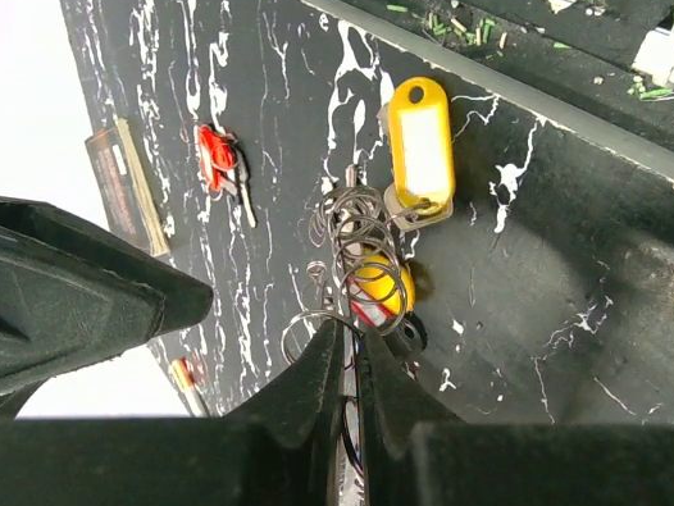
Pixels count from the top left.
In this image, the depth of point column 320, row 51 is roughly 22.7 cm.
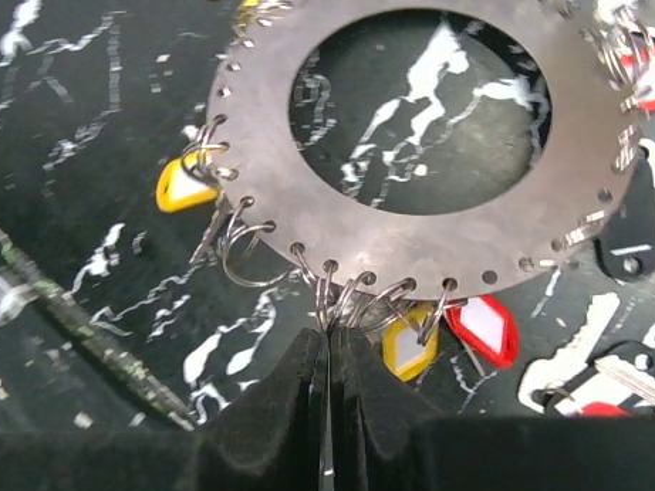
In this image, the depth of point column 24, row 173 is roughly 26.1 cm.
